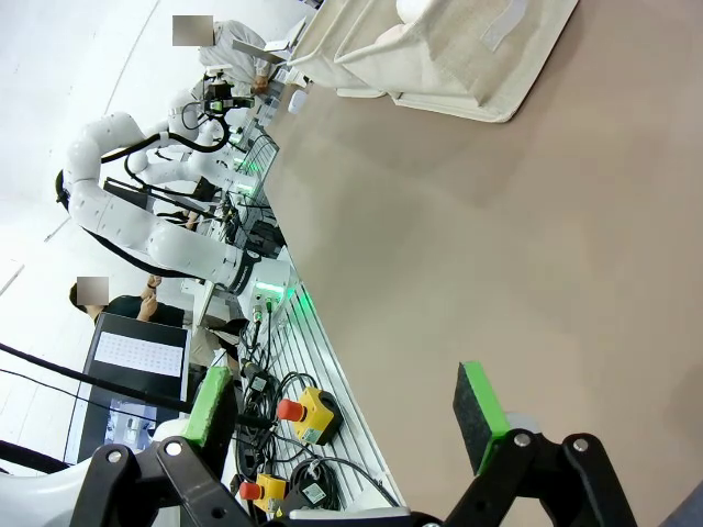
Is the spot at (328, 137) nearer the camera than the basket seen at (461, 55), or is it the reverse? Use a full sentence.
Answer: Measured from the camera, the closer of the spot at (328, 137) and the basket seen at (461, 55) is the basket seen at (461, 55).
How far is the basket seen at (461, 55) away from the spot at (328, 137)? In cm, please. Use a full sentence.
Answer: The basket seen at (461, 55) and the spot at (328, 137) are 51.6 centimeters apart.
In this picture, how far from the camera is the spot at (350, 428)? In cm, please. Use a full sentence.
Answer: Relative to the camera, the spot at (350, 428) sits at a depth of 64.0 centimeters.
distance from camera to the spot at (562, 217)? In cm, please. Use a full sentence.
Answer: The camera sees the spot at (562, 217) at a depth of 26.5 centimeters.
